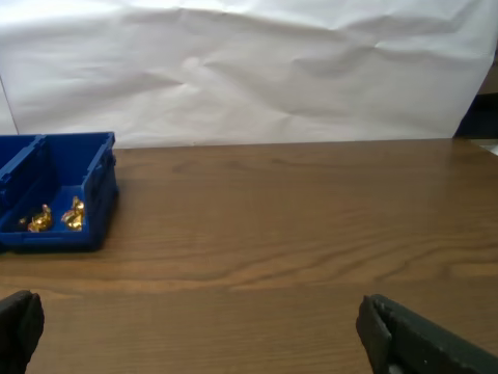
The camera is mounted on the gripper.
distance, fingertips to the blue plastic three-compartment tray at (29,170): 0.376 m
distance, fingertips to the gold candy at (73,217): 0.344 m
